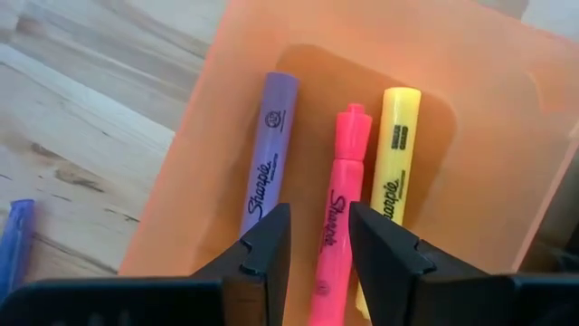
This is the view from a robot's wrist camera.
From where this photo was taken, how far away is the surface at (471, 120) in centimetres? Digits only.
16.4
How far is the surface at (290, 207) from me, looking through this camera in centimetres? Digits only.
16.8
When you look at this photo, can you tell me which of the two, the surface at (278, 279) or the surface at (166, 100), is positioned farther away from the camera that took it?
surface at (166, 100)
